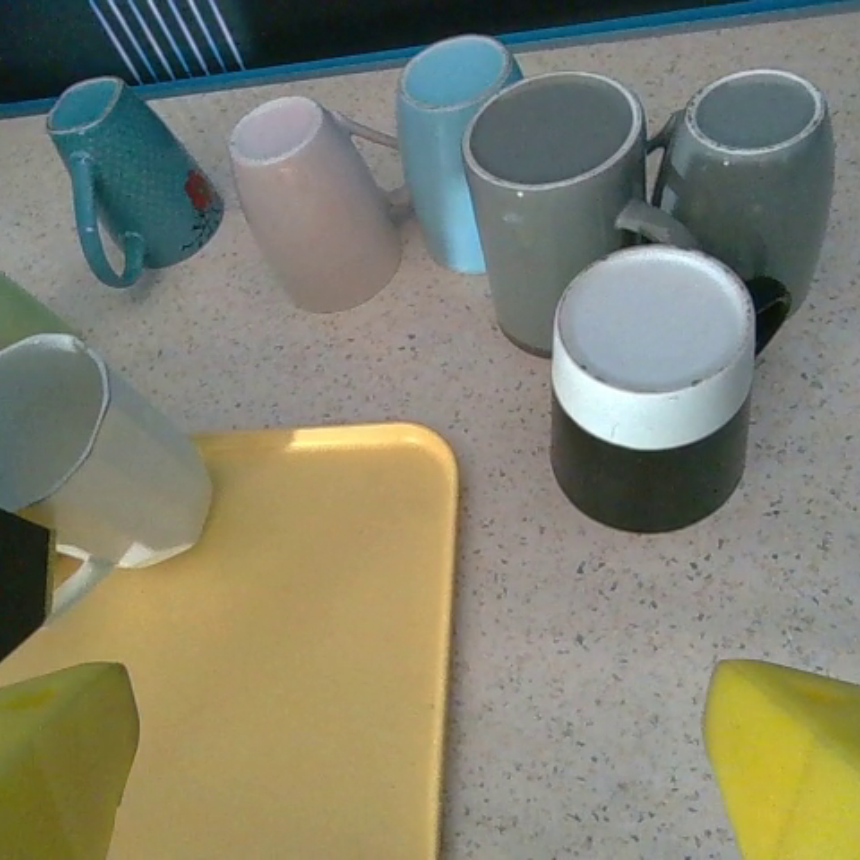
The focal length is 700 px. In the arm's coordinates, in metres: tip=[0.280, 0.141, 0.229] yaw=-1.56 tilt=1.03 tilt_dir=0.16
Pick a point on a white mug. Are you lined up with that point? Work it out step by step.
White mug: pixel (56, 443)
Spot straight below the gripper: (559, 808)
Gap right in the image ~ -0.196 m
Gap up in the image ~ 0.143 m
Image right, in the arm's axes = (cos(yaw), sin(yaw)) = (cos(-1.56), sin(-1.56)) = (0.011, -1.000)
Image up, in the arm's axes = (-sin(yaw), cos(yaw)) = (1.000, 0.011)
Move = gap right * image right + gap up * image up = -0.196 * (0.011, -1.000) + 0.143 * (1.000, 0.011) = (0.141, 0.198) m
Goal = tip + move = (0.280, 0.141) + (0.141, 0.198) = (0.421, 0.339) m
Length of the move = sqrt(0.141**2 + 0.198**2) = 0.243 m
Lined up (within 0.02 m)? 0.243 >= 0.02, so no
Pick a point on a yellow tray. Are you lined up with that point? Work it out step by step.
Yellow tray: pixel (283, 649)
Spot straight below the gripper: (559, 808)
Gap right in the image ~ -0.120 m
Gap up in the image ~ 0.069 m
Image right, in the arm's axes = (cos(yaw), sin(yaw)) = (cos(-1.56), sin(-1.56)) = (0.011, -1.000)
Image up, in the arm's axes = (-sin(yaw), cos(yaw)) = (1.000, 0.011)
Move = gap right * image right + gap up * image up = -0.120 * (0.011, -1.000) + 0.069 * (1.000, 0.011) = (0.068, 0.121) m
Goal = tip + move = (0.280, 0.141) + (0.068, 0.121) = (0.348, 0.262) m
Length of the move = sqrt(0.068**2 + 0.121**2) = 0.139 m
Lined up (within 0.02 m)? 0.139 >= 0.02, so no
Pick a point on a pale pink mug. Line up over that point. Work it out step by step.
Pale pink mug: pixel (316, 206)
Spot straight below the gripper: (559, 808)
Gap right in the image ~ -0.087 m
Gap up in the image ~ 0.279 m
Image right, in the arm's axes = (cos(yaw), sin(yaw)) = (cos(-1.56), sin(-1.56)) = (0.011, -1.000)
Image up, in the arm's axes = (-sin(yaw), cos(yaw)) = (1.000, 0.011)
Move = gap right * image right + gap up * image up = -0.087 * (0.011, -1.000) + 0.279 * (1.000, 0.011) = (0.278, 0.090) m
Goal = tip + move = (0.280, 0.141) + (0.278, 0.090) = (0.558, 0.231) m
Length of the move = sqrt(0.278**2 + 0.090**2) = 0.292 m
Lined up before the move (within 0.02 m)? 0.292 >= 0.02, so no
